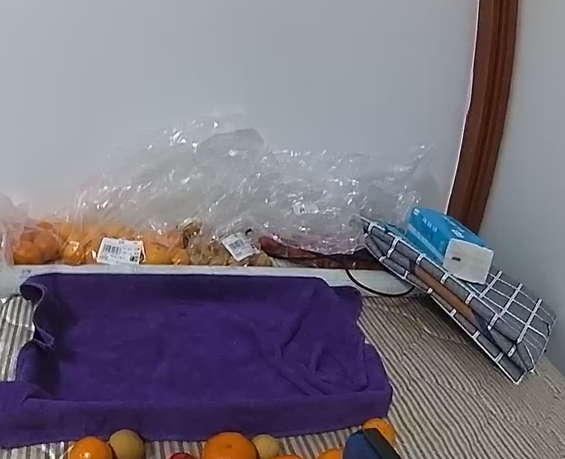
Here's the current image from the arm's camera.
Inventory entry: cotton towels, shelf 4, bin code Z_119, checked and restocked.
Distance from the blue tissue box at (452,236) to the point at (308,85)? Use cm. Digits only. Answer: 31.0
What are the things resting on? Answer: A surface with a striped cover
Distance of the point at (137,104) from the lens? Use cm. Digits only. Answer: 61.1
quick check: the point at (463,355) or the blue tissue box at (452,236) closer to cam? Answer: point at (463,355)
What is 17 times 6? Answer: 17 times 6 is 102.
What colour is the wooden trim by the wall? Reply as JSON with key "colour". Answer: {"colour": "brown"}
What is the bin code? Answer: Z_119
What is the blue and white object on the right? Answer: It is a pack of tissues.
